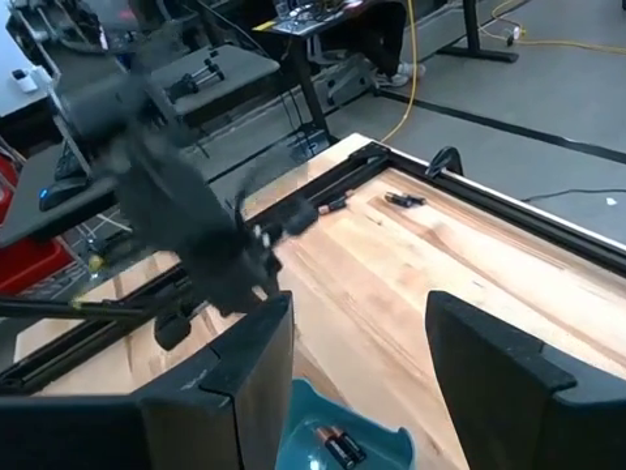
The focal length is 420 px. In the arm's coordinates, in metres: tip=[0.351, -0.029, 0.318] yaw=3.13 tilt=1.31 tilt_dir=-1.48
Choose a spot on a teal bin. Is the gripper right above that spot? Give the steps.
Teal bin: pixel (386, 445)
Spot straight below the gripper: below the picture
Gap right in the picture ≈ -0.061 m
Gap up in the picture ≈ 0.120 m
Picture right, in the arm's axes = (cos(yaw), sin(yaw)) = (cos(3.13), sin(3.13)) = (-1.000, 0.012)
Picture up, in the arm's axes = (-sin(yaw), cos(yaw)) = (-0.012, -1.000)
Move = gap right × picture right + gap up × picture up = -0.061 × (-1.000, 0.012) + 0.120 × (-0.012, -1.000) = (0.060, -0.121) m
Target = tip + move = (0.351, -0.029) + (0.060, -0.121) = (0.411, -0.150) m
Length of the move = √(0.060² + (-0.121)²) = 0.135 m
Lined up (within 0.02 m)? 0.135 ≥ 0.02, so no
